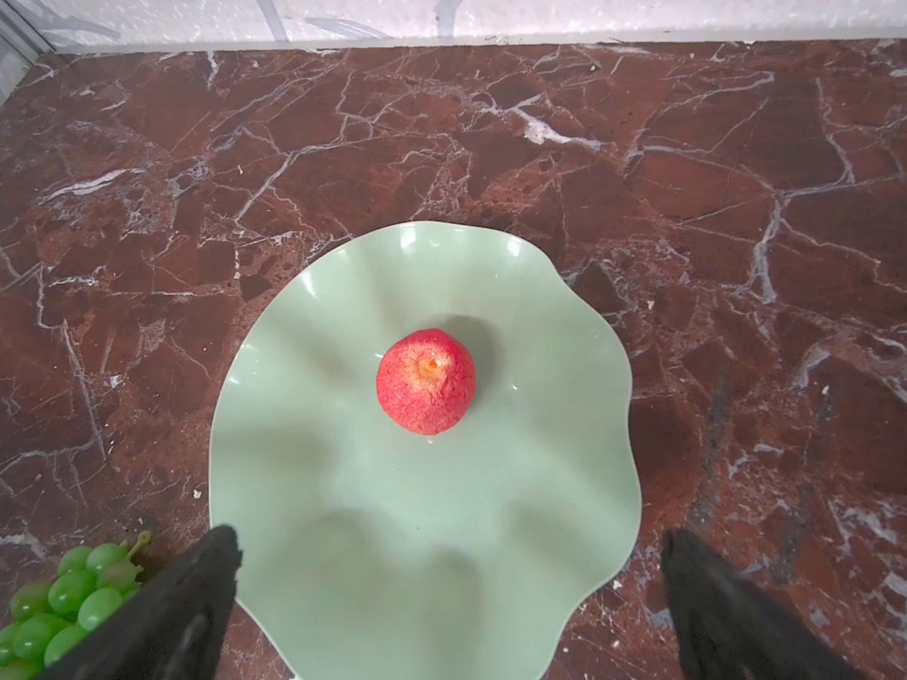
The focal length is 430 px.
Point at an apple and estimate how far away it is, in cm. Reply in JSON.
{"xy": [427, 368], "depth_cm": 24.0}
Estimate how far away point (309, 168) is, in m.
0.394
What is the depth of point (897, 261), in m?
0.268
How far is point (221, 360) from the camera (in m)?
0.331
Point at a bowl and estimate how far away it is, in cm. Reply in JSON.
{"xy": [427, 552], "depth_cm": 24.5}
